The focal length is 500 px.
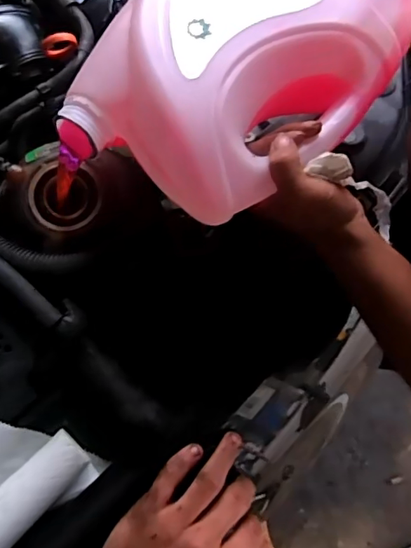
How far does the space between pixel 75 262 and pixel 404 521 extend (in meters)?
1.193

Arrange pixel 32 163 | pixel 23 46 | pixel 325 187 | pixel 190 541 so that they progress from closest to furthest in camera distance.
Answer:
pixel 190 541, pixel 325 187, pixel 32 163, pixel 23 46

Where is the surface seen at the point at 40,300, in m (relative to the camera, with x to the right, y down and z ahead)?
(-0.133, 0.020, 0.394)

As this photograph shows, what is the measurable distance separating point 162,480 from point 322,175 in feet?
0.830

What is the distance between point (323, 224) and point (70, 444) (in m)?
0.264

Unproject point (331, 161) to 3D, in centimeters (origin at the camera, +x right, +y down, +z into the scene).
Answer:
(9.3, -8.7, 39.2)

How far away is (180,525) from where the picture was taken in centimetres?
35.6

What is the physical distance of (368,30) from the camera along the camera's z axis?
0.422 meters

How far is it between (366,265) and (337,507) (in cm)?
104.1

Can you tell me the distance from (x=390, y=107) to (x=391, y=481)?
3.358 feet

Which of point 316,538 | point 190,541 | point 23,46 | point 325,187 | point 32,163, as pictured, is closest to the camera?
point 190,541

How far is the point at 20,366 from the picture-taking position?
15.70 inches

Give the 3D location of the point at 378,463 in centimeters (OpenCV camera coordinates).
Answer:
(40.2, 44.5, 131.2)

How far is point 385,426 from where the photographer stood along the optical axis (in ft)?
4.499

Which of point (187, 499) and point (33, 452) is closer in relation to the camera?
point (187, 499)

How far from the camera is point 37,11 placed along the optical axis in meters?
0.571

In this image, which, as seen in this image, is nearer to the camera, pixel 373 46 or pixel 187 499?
pixel 187 499

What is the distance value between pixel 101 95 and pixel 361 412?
3.969 ft

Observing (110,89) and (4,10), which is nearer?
(110,89)

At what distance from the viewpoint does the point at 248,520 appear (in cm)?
37.8

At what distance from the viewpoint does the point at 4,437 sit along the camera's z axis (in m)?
0.401

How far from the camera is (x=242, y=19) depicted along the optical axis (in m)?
0.392

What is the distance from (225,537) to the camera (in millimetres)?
363
